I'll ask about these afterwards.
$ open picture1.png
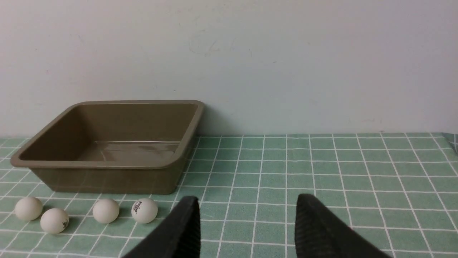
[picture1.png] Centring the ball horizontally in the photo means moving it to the right.
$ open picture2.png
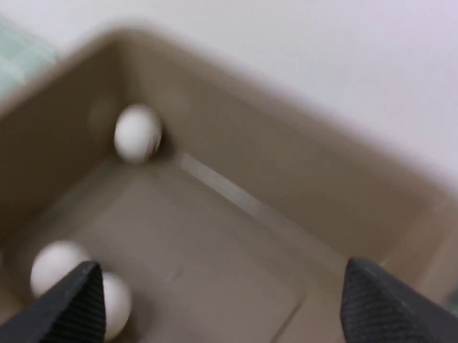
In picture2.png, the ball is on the left.
